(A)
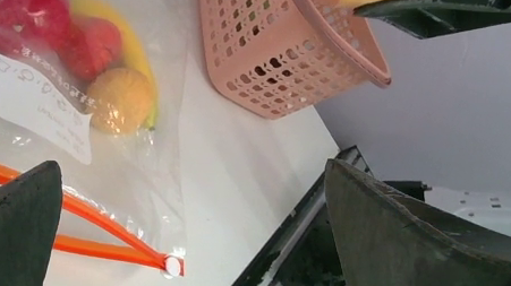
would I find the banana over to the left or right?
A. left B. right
A. left
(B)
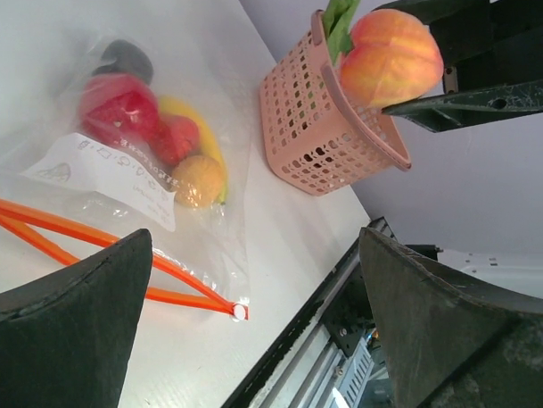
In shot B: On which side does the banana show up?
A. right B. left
B. left
